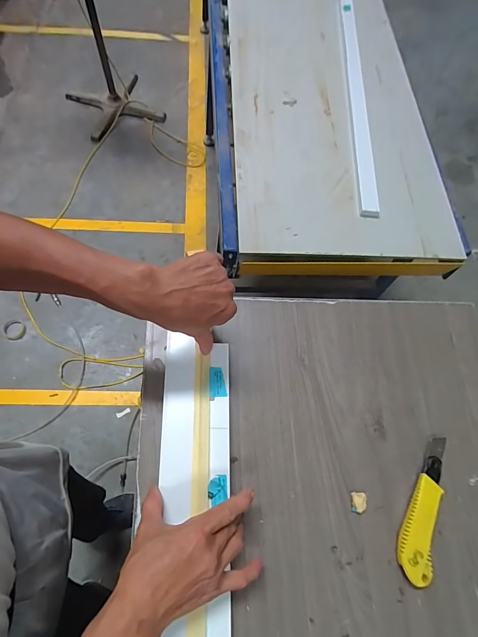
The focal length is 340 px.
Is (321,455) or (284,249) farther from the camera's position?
(284,249)

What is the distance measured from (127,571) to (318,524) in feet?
0.742

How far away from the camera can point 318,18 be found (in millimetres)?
1485

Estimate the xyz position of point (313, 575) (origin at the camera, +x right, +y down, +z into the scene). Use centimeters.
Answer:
(8.4, 29.6, 36.3)

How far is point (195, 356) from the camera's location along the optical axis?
0.447 meters

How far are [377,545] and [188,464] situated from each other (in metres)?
0.243

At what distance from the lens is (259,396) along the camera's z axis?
0.451m

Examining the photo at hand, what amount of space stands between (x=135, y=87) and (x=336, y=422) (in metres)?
2.418

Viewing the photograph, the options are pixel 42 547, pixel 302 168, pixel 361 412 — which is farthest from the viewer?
pixel 302 168

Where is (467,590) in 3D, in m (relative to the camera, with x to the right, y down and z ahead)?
(0.262, 0.316, 0.379)

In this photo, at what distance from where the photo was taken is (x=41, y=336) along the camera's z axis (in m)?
1.377

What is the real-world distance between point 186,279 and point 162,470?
224 mm

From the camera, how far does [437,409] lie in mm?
477

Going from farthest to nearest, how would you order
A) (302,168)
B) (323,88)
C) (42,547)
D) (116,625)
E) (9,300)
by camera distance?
(9,300) → (323,88) → (302,168) → (42,547) → (116,625)

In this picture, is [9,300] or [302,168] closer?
[302,168]

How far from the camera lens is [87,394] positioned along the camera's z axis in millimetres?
1295

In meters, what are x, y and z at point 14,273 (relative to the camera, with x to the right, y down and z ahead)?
(-0.209, -0.039, 0.307)

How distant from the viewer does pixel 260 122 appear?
47.25 inches

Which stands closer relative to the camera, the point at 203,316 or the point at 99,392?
the point at 203,316

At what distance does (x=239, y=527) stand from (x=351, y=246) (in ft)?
2.640

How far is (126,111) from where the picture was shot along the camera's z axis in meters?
2.071

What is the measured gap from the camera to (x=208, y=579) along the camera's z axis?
0.284 metres

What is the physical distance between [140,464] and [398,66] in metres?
1.565
